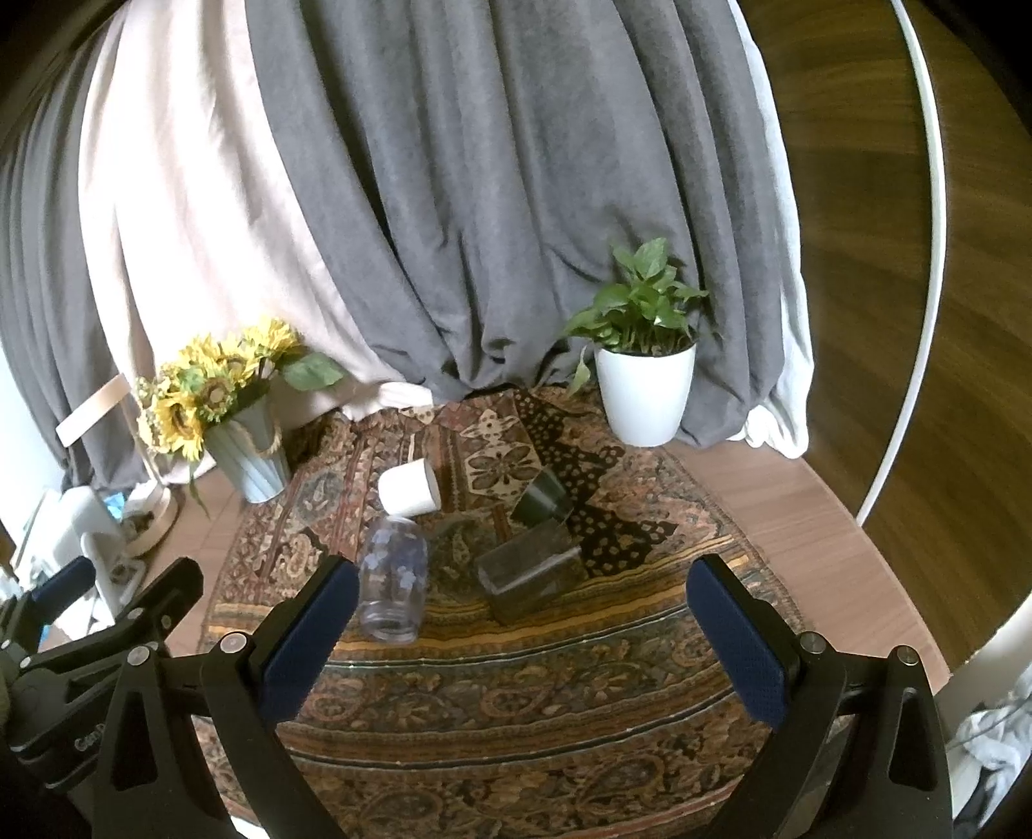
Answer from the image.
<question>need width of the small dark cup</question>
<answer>6.2 cm</answer>
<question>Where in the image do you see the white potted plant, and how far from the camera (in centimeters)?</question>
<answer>(x=645, y=394), 49.1 cm</answer>
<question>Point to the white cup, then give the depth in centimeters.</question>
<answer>(x=410, y=486), 45.9 cm</answer>
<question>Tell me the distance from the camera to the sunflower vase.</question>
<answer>49.5 cm</answer>
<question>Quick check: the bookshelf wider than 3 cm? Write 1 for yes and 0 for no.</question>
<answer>No bookshelf in view, so I can't say.</answer>
